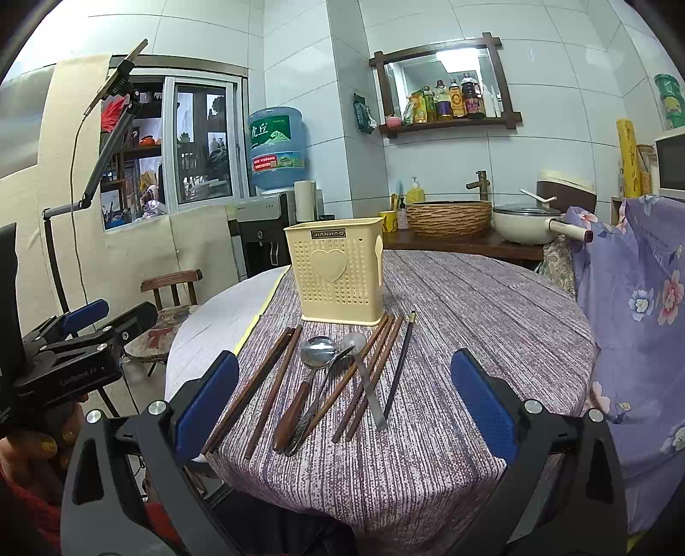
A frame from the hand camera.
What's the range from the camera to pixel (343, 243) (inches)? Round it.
14 in.
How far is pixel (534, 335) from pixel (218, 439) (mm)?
394 mm.
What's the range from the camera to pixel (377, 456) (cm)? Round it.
17 cm.
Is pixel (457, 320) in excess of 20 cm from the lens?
Yes.
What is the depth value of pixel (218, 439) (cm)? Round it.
19 cm.
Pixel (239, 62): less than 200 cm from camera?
Yes.
